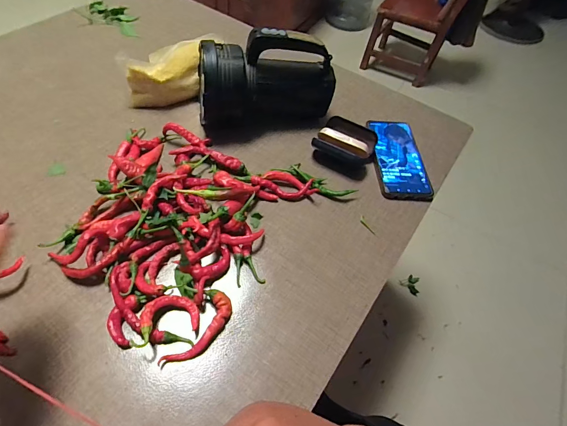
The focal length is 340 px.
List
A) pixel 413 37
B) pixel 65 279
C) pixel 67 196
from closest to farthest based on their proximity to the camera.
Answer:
1. pixel 65 279
2. pixel 67 196
3. pixel 413 37

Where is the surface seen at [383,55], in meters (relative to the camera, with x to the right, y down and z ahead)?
(0.593, -0.932, 2.071)

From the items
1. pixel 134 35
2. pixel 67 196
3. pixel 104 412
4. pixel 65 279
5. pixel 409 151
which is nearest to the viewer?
pixel 104 412

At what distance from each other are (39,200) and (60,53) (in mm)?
370

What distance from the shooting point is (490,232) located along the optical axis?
106.0cm

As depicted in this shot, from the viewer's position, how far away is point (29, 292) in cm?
37.9

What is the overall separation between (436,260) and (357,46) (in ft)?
4.099

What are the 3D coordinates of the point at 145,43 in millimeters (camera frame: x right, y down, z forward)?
(-289, -354, 702)

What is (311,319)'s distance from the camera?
1.313ft

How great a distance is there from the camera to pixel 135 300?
1.230 ft

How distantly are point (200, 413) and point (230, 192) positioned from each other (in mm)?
249

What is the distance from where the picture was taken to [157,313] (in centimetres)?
36.8

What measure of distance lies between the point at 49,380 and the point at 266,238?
279 millimetres

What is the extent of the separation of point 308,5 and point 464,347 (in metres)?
1.800

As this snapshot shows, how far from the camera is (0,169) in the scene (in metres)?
0.478

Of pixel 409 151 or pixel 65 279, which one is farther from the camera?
pixel 409 151

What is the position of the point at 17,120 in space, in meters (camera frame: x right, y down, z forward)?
(-0.434, -0.151, 0.536)

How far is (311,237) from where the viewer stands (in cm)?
46.6

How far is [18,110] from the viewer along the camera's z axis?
551 millimetres

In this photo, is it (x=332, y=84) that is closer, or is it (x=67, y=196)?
(x=67, y=196)

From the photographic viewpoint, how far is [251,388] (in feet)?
1.145

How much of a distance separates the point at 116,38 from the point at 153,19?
0.121 meters

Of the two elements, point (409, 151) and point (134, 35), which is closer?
point (409, 151)
